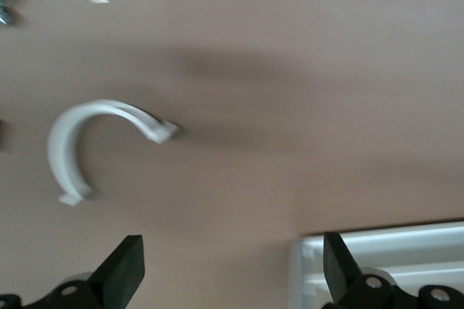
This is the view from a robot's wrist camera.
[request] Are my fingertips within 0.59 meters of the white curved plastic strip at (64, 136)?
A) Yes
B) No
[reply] A)
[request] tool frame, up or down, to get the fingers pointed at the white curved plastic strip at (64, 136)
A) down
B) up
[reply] B)
